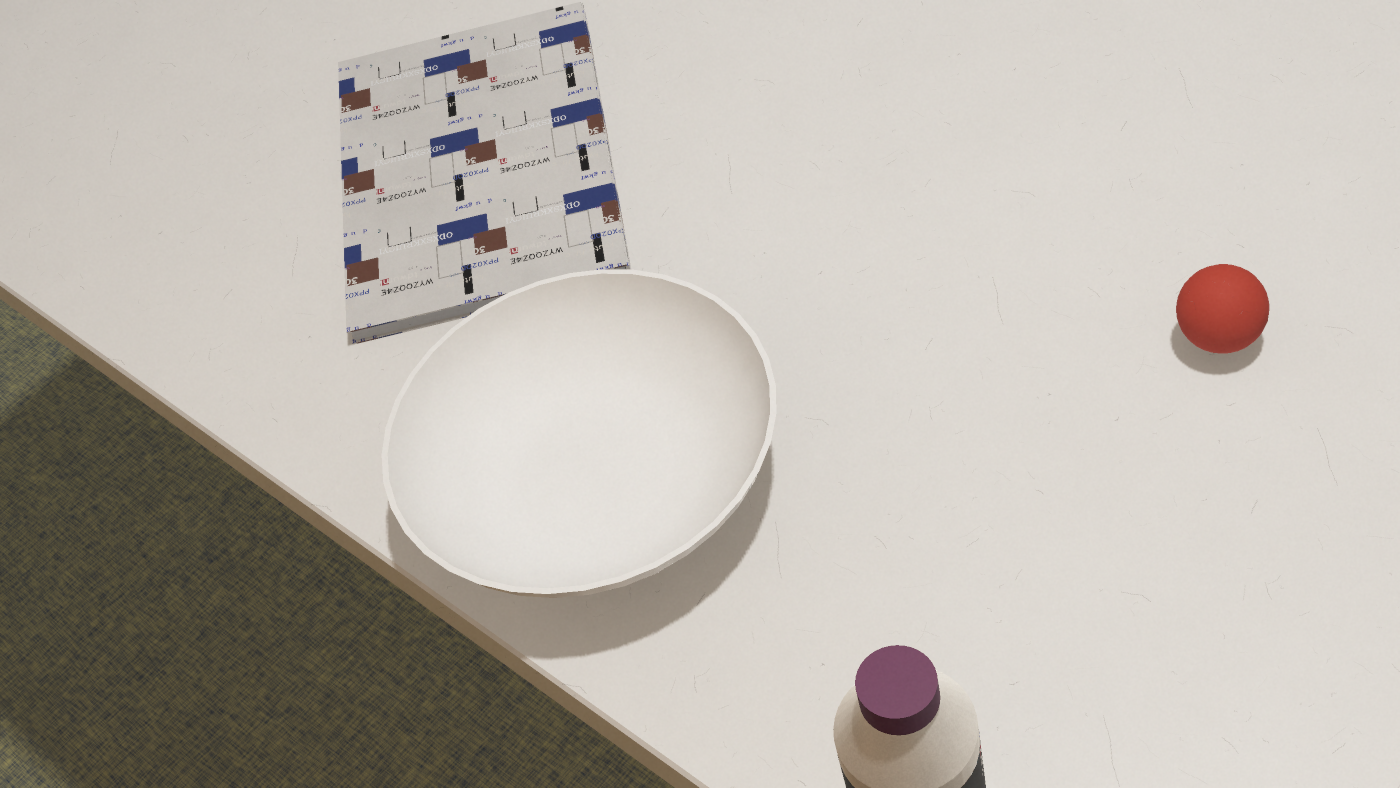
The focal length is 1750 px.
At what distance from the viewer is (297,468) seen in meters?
0.91

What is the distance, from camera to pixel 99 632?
5.792 ft

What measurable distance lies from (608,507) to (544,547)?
3.7cm

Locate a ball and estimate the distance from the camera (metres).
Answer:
(1222, 308), 0.815 metres

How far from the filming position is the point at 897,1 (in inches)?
41.31

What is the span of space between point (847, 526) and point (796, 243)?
18.7 centimetres

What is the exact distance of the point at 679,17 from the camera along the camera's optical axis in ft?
3.53

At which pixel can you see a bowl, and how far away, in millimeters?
(579,433), 883 millimeters

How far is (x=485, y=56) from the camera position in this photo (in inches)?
42.15

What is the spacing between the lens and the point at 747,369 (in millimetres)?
852

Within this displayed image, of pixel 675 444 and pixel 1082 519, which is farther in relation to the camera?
pixel 675 444

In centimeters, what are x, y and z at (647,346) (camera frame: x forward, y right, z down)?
(89.4, -2.7, -2.4)

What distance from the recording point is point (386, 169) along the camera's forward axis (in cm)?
102.3

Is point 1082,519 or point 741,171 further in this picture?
point 741,171

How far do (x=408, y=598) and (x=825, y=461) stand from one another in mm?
954

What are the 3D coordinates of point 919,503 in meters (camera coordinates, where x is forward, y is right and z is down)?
(0.824, 0.103, 0.052)

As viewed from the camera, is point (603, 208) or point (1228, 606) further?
point (603, 208)

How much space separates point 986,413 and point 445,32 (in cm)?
46.4

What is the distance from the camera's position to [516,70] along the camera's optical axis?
3.468 ft
